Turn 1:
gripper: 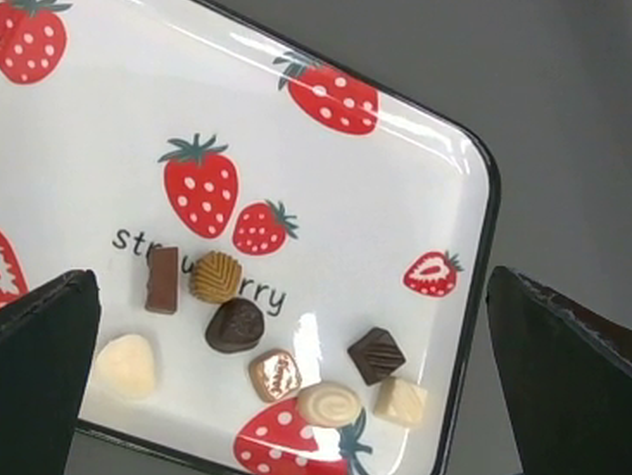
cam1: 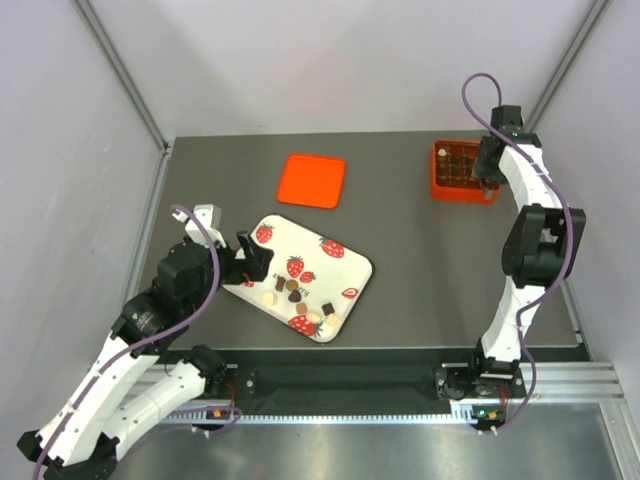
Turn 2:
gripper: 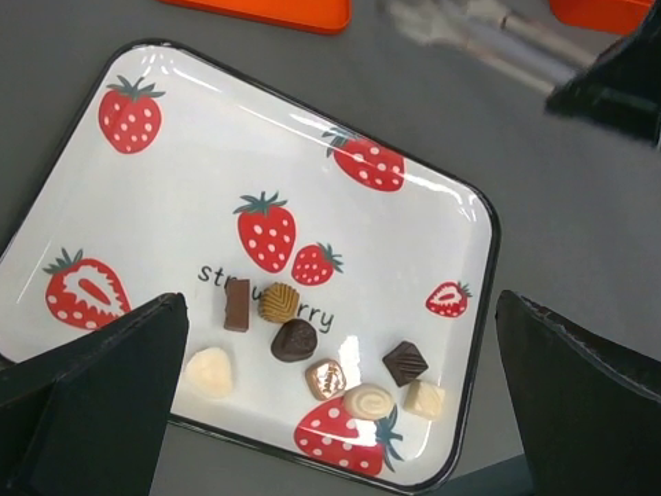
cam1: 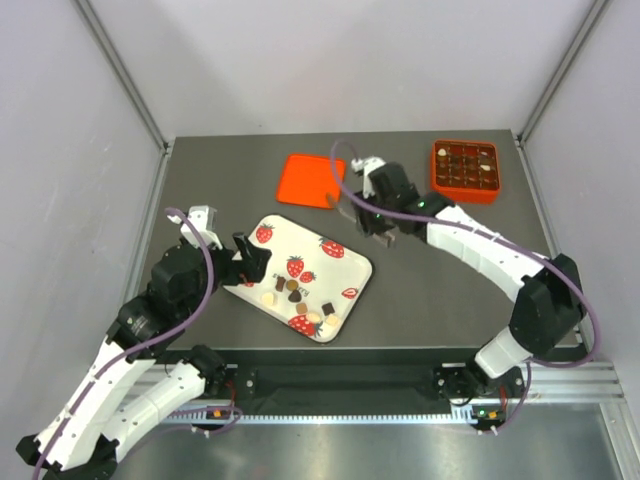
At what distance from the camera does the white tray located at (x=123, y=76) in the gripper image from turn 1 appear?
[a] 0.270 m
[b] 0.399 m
[b]
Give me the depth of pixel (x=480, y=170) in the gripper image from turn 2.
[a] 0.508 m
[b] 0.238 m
[a]
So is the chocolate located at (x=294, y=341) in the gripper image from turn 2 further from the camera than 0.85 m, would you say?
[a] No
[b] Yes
[a]
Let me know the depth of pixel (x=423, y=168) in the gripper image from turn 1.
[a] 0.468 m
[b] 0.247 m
[a]
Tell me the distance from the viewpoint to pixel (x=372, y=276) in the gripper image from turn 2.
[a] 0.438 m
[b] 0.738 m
[a]
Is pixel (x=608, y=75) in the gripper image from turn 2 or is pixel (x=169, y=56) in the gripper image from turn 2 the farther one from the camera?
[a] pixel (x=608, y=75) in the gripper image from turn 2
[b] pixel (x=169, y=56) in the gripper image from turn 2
[b]
